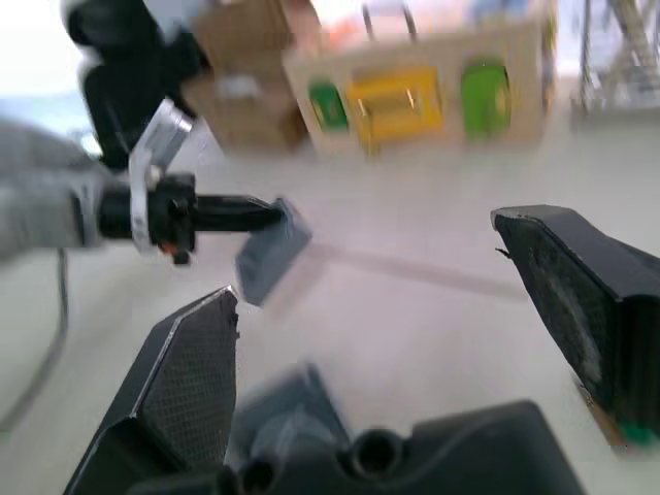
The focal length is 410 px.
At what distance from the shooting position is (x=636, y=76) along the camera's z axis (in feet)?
1.202

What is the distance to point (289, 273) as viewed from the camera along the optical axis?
374 millimetres

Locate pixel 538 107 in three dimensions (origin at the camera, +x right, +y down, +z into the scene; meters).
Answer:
(0.219, -0.146, 0.422)

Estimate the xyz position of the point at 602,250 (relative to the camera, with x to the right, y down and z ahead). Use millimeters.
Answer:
(46, 1, 68)

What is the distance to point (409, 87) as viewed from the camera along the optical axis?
457 millimetres

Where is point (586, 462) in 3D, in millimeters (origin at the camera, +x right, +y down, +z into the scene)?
(142, 120, 222)

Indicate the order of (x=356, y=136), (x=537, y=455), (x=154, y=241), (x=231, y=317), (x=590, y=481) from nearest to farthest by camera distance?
(x=537, y=455) → (x=231, y=317) → (x=590, y=481) → (x=154, y=241) → (x=356, y=136)

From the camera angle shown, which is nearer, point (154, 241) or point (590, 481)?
point (590, 481)

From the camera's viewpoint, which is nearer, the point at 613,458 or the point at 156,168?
the point at 613,458

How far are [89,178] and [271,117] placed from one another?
12.63 inches

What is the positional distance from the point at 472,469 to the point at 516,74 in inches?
17.76

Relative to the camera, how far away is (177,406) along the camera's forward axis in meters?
0.070

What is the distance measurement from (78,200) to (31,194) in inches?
1.22

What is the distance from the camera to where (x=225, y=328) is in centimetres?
9.6

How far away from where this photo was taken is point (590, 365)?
0.070 m

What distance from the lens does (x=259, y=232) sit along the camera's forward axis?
0.361 metres

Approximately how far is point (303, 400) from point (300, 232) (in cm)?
14.0

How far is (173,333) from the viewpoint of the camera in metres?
0.076

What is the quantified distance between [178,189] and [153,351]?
267 mm

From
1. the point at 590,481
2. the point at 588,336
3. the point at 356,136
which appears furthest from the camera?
the point at 356,136

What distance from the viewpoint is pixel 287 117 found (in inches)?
24.25

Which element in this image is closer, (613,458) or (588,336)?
(588,336)
